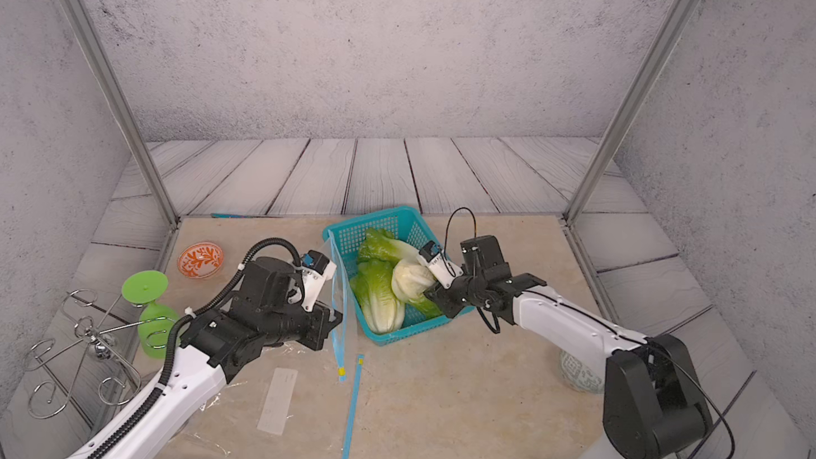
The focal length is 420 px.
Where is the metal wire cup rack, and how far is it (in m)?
(95, 333), 0.647 m
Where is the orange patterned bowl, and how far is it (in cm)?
(198, 260), 110.0 cm
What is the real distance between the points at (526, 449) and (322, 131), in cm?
83.9
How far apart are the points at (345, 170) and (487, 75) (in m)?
0.419
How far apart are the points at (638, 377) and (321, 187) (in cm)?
89.5
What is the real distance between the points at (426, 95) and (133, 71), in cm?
66.5
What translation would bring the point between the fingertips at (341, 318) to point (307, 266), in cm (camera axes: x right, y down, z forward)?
-5.2, -9.5, -8.3
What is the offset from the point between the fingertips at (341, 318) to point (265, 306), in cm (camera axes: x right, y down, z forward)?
-10.2, -4.4, -16.8
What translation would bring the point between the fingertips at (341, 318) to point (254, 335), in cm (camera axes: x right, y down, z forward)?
-11.0, -1.1, -19.8
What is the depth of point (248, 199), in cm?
122.6
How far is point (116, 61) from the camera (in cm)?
92.7
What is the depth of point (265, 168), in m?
1.154
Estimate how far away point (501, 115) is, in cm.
103.4
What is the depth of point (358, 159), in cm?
113.7
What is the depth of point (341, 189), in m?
1.201
